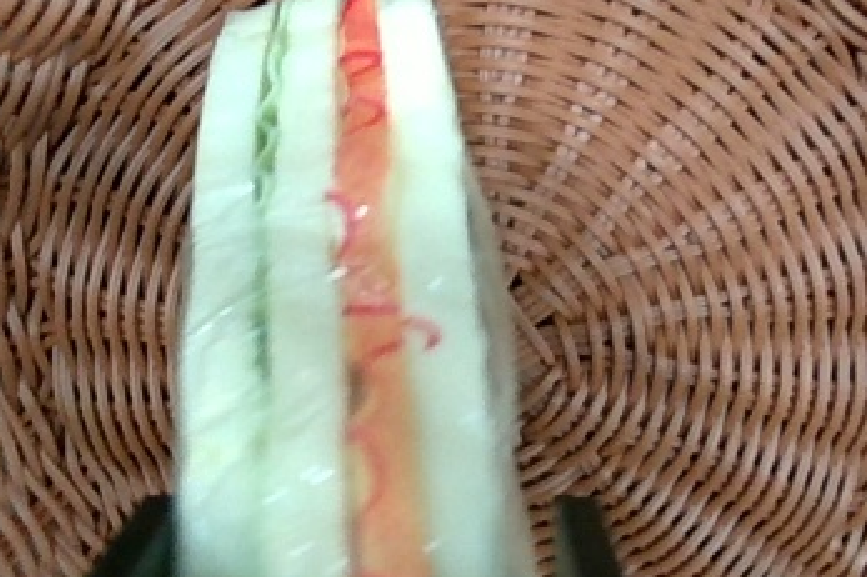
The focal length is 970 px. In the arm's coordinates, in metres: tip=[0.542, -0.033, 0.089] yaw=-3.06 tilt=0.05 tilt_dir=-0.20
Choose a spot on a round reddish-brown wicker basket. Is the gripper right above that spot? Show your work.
Round reddish-brown wicker basket: at (833, 128)
Going straight down, the gripper lands at: (377, 538)
Offset right in the picture ≈ 0.098 m
Offset up in the picture ≈ 0.064 m
Picture right, in the arm's axes = (cos(yaw), sin(yaw)) = (cos(-3.06), sin(-3.06)) = (-0.997, -0.082)
Picture up, in the arm's axes = (-sin(yaw), cos(yaw)) = (0.082, -0.997)
Move = offset right × picture right + offset up × picture up = 0.098 × (-0.997, -0.082) + 0.064 × (0.082, -0.997) = (-0.092, -0.072) m
New position = tip + move = (0.542, -0.033) + (-0.092, -0.072) = (0.450, -0.105) m
Distance to move = √((-0.092)² + (-0.072)²) = 0.117 m
Lined up (within 0.02 m)? 0.117 ≥ 0.02, so no
